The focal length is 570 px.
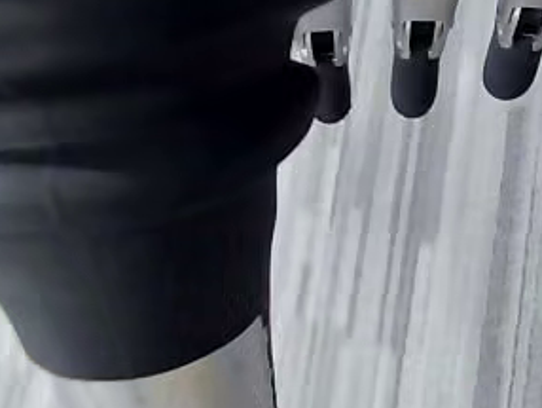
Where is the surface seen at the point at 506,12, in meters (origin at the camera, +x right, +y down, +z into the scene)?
(0.060, -0.049, 0.143)

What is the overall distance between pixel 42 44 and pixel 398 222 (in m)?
0.707

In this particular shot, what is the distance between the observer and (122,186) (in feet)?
0.167

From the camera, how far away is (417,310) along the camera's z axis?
0.676 meters

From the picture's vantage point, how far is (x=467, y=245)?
0.652 meters

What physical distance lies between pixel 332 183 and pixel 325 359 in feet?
0.820

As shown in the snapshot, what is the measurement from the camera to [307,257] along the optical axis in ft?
2.715

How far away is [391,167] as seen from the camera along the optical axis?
0.761 m

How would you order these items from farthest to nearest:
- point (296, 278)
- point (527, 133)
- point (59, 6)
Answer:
point (296, 278)
point (527, 133)
point (59, 6)

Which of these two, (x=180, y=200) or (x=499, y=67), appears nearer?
(x=180, y=200)

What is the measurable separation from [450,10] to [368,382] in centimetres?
61.5

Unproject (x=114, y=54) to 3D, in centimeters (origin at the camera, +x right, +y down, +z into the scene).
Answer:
(-1.2, -1.2, 4.6)

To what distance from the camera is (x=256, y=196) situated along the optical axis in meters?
0.059

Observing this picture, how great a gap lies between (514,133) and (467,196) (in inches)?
3.54

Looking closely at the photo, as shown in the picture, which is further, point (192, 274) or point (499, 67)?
point (499, 67)

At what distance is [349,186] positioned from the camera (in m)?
0.803

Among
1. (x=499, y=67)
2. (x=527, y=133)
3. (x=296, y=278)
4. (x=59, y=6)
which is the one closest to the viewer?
(x=59, y=6)

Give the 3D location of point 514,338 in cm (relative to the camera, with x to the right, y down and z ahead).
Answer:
(26.0, 14.4, 58.5)

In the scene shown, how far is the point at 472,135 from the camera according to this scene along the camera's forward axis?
0.685 metres

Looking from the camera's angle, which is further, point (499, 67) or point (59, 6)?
point (499, 67)

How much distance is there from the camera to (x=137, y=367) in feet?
0.199

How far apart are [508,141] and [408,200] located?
0.472 feet

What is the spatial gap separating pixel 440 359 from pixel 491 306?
86mm
